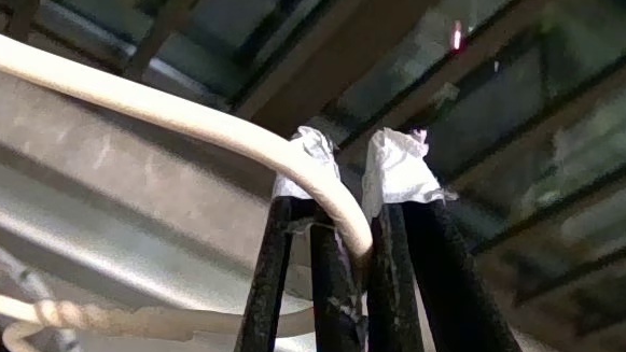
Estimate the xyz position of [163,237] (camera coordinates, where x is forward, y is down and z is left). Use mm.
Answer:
(847, 75, 184)

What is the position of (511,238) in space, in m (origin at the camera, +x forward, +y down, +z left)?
(0.894, 0.080, -0.252)

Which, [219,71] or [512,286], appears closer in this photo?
[219,71]

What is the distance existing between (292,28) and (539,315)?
0.573 metres

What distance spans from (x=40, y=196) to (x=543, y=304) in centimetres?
69.7

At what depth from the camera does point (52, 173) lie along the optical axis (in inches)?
30.62

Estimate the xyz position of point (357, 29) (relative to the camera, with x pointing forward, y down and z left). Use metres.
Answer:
(0.688, -0.144, -0.043)

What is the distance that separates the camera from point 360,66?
73.2 centimetres

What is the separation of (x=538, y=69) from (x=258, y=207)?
37.9 cm

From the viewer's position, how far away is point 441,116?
78.7 cm

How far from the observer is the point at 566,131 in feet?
2.505

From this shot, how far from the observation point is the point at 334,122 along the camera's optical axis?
32.33 inches

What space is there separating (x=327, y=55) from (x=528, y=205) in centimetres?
33.4

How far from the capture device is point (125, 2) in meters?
0.736

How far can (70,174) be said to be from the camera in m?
0.779

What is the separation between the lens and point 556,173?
821 millimetres

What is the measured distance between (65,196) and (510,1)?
0.542 m

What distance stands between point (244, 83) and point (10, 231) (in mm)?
392

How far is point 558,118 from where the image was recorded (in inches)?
28.73
